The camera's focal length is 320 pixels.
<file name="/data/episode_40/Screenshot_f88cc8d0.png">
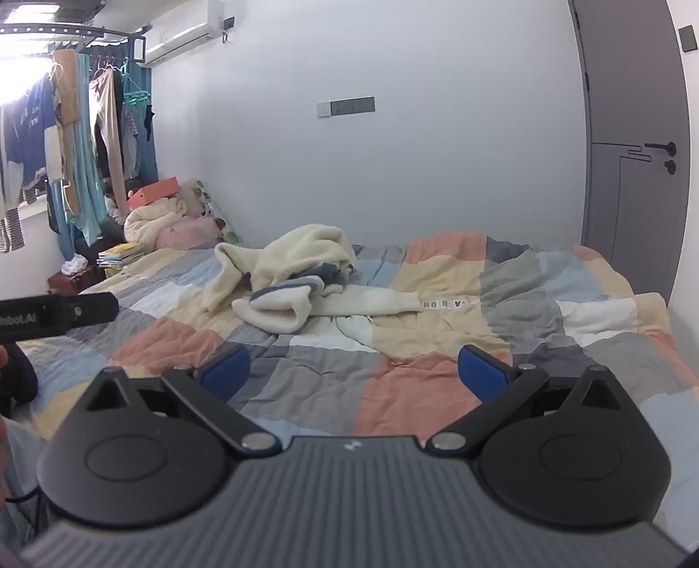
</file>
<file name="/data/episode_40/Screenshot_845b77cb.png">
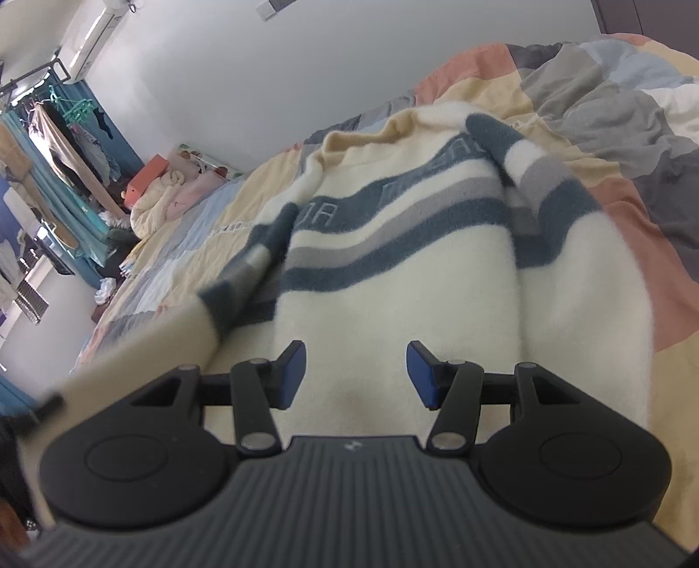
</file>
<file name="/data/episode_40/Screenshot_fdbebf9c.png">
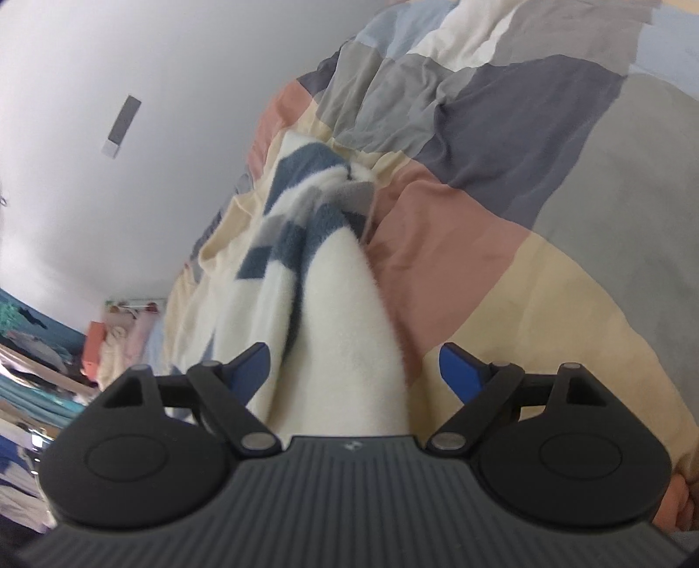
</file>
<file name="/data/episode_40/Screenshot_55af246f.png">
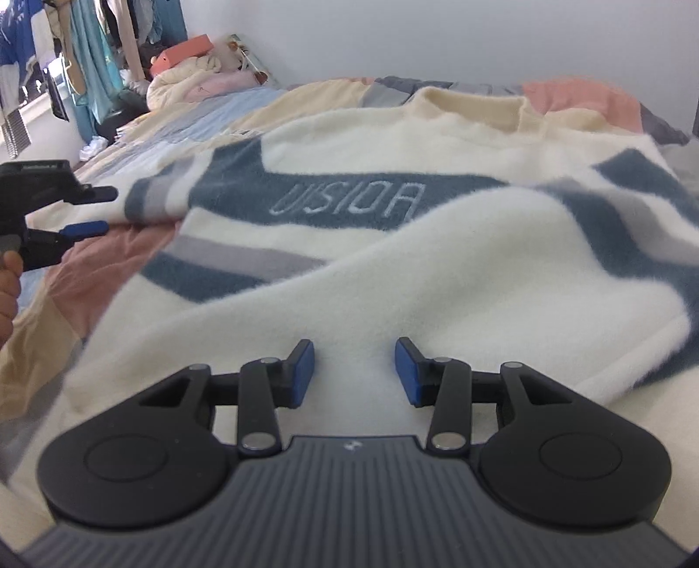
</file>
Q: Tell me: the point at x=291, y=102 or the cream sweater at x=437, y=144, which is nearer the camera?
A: the cream sweater at x=437, y=144
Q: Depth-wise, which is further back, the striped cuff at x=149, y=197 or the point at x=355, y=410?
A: the striped cuff at x=149, y=197
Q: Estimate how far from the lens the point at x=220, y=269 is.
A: approx. 0.21 metres
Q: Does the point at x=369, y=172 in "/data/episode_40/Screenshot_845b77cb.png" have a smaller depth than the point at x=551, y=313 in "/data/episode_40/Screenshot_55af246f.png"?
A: nope
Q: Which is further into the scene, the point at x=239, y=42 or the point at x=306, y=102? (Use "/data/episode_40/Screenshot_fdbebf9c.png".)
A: the point at x=239, y=42
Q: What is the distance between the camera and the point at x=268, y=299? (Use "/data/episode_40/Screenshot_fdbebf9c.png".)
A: approx. 0.27 metres
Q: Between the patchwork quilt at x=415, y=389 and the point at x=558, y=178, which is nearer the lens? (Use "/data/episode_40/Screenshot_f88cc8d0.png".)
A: the patchwork quilt at x=415, y=389
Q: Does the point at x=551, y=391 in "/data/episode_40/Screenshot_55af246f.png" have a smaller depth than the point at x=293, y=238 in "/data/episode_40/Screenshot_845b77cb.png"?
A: yep
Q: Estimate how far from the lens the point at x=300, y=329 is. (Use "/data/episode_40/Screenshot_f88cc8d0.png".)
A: approx. 0.61 metres
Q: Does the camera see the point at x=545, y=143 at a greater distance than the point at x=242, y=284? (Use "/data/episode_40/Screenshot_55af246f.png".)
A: yep
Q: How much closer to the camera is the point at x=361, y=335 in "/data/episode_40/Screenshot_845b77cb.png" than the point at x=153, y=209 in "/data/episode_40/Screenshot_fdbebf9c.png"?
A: 1.27 metres
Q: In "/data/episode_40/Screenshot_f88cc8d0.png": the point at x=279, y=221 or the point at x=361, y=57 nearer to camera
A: the point at x=361, y=57
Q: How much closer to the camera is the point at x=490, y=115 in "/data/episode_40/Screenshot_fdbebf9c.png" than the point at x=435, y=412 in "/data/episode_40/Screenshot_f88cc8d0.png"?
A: 0.16 metres
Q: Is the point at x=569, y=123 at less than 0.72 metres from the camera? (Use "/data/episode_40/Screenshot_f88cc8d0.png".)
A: nope
